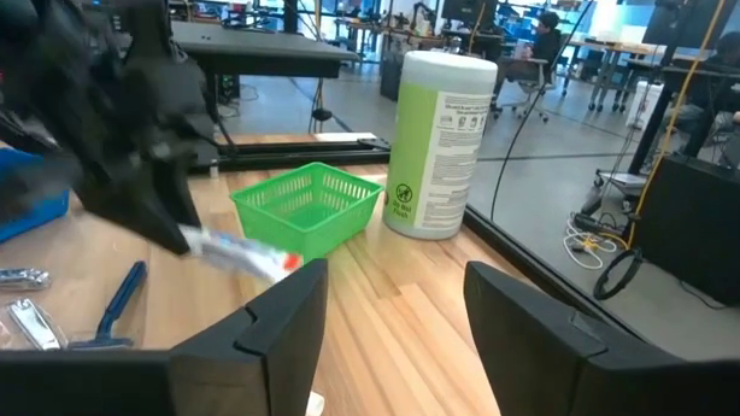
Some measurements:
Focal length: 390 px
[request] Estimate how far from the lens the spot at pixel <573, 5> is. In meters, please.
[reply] 4.43 m
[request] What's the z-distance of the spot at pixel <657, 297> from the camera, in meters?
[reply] 1.87 m
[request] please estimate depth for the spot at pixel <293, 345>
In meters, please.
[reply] 0.07 m
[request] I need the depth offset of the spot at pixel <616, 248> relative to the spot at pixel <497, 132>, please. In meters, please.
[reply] -2.09 m
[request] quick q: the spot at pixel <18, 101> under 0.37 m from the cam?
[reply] yes
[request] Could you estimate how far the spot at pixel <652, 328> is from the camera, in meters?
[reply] 1.67 m
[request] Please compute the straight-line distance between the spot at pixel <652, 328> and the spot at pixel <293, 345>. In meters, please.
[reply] 2.07 m
